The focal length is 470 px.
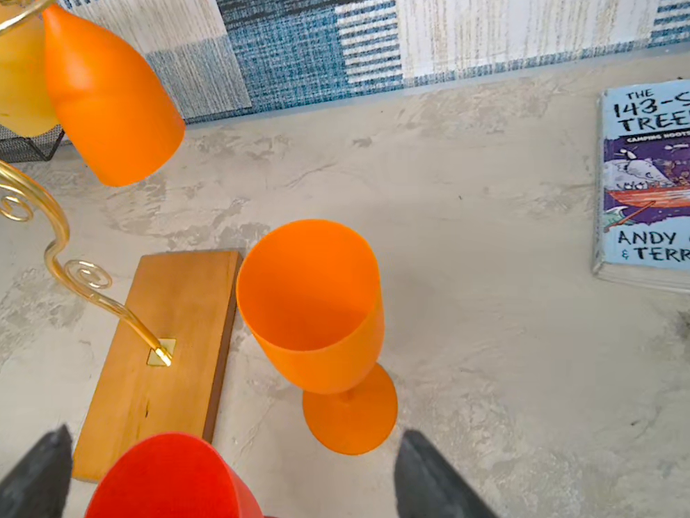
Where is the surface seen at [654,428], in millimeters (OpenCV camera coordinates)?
(191, 98, 378)

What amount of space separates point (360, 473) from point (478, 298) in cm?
16.6

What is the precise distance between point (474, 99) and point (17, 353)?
0.59m

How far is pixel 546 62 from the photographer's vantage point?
602mm

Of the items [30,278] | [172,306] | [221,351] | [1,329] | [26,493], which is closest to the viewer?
[26,493]

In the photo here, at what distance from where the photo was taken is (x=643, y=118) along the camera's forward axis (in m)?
0.48

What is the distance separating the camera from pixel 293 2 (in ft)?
1.78

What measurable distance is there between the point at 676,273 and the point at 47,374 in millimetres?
558

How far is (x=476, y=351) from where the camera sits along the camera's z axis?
1.371 feet

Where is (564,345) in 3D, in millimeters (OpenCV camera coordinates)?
(156, 56, 413)

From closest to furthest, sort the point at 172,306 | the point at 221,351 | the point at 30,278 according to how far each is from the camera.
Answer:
1. the point at 221,351
2. the point at 172,306
3. the point at 30,278

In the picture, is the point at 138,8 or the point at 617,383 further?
the point at 138,8

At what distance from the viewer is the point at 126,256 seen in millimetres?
529

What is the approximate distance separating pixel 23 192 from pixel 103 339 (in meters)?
0.26

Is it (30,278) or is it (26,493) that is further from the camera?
(30,278)

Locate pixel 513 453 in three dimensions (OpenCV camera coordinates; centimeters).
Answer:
(10.8, 12.1, 37.8)

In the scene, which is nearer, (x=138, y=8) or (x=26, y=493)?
(x=26, y=493)

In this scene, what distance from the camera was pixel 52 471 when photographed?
0.08m

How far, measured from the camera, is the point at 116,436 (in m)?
0.39

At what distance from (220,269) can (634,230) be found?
0.35 metres

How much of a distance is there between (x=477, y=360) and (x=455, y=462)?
74mm

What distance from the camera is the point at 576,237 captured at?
45.8cm

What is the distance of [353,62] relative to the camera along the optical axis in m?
0.60
